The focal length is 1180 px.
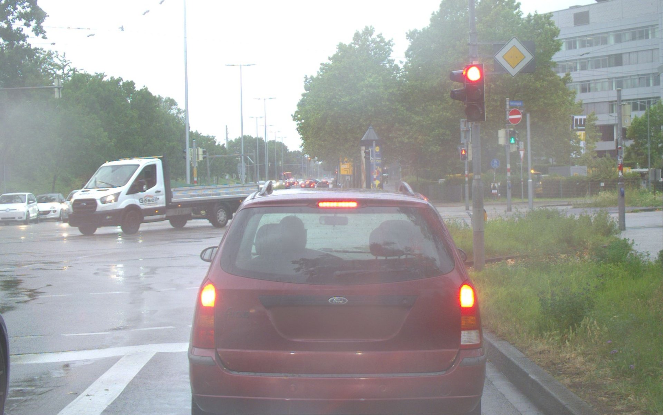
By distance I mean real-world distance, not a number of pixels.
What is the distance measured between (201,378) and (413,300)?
116 cm

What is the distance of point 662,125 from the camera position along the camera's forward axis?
6998mm

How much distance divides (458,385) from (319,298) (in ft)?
2.74

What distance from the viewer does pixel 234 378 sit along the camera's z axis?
6.06 m

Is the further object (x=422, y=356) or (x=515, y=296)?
(x=515, y=296)

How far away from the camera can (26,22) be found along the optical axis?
6718 cm

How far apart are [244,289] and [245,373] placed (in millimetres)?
429

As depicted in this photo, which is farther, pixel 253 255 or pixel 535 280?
pixel 535 280

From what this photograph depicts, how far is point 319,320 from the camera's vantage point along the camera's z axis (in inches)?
240

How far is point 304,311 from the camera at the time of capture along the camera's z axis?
240 inches

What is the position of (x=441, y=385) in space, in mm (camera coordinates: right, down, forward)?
(570, 921, 6025)

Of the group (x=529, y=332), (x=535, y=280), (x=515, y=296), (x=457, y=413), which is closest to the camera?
(x=457, y=413)

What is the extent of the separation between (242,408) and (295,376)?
1.03 ft

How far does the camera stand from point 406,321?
6.12m

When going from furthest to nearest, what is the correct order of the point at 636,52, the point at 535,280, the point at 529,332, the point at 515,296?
1. the point at 535,280
2. the point at 515,296
3. the point at 529,332
4. the point at 636,52

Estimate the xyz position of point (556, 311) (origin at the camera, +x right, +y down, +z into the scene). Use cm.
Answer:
(193, 91, 1003)

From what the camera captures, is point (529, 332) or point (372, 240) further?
point (529, 332)

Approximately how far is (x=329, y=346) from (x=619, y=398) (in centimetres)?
242

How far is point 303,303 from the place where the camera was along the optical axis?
20.1ft

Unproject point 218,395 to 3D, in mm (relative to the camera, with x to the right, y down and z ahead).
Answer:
(-569, 978, 6082)

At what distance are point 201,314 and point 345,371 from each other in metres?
0.80

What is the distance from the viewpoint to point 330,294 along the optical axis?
20.0 feet

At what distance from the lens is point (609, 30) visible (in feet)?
23.3
